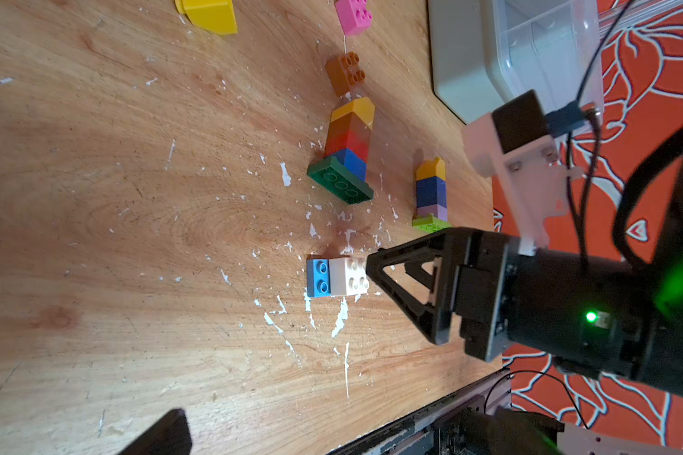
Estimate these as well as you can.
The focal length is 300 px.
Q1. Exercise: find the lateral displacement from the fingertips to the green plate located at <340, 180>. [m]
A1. right by 0.003 meters

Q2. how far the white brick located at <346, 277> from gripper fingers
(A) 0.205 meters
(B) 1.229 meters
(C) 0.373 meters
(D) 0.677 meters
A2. A

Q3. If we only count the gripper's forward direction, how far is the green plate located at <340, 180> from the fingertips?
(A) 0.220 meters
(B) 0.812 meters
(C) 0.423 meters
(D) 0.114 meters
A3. A

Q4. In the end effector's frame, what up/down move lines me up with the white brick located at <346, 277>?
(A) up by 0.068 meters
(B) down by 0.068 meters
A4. B

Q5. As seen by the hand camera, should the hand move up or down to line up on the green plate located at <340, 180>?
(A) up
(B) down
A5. A

